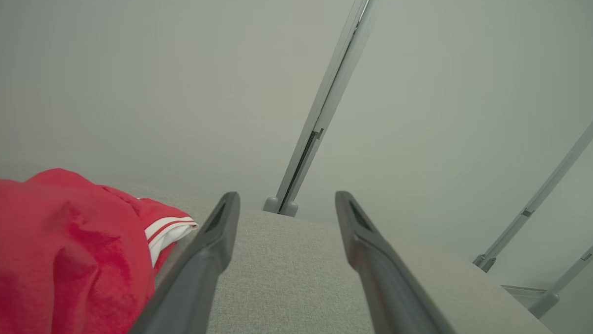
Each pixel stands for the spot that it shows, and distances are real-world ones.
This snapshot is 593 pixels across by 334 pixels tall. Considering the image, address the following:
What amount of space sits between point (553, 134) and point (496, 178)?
0.860ft

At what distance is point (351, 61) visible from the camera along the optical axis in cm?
66.4

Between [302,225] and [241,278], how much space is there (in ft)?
0.676

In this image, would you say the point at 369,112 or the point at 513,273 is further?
the point at 513,273

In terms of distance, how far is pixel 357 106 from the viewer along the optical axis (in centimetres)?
71.5

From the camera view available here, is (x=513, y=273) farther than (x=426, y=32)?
Yes

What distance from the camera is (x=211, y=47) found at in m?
0.586

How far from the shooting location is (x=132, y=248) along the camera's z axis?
0.628 ft

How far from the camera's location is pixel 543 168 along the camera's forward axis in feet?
3.058

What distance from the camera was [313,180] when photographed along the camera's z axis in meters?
0.782

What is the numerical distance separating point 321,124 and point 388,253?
66.5 centimetres

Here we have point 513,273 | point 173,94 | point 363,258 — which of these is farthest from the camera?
point 513,273

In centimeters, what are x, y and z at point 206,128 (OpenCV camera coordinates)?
(-24.4, -10.4, 65.5)

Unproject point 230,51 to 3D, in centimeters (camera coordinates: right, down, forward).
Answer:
(-16.1, -27.9, 59.7)

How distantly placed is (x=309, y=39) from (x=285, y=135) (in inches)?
9.93

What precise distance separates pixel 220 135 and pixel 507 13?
88.5 centimetres

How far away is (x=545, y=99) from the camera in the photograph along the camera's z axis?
2.664 ft

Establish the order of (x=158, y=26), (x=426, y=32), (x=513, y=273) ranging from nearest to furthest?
(x=158, y=26)
(x=426, y=32)
(x=513, y=273)

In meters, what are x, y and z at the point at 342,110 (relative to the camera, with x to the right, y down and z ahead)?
(0.133, -0.162, 0.712)

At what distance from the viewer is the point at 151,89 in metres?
0.594

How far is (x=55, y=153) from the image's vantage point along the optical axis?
60.1cm

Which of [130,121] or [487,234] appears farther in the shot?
[487,234]

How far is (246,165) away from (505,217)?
1108 mm
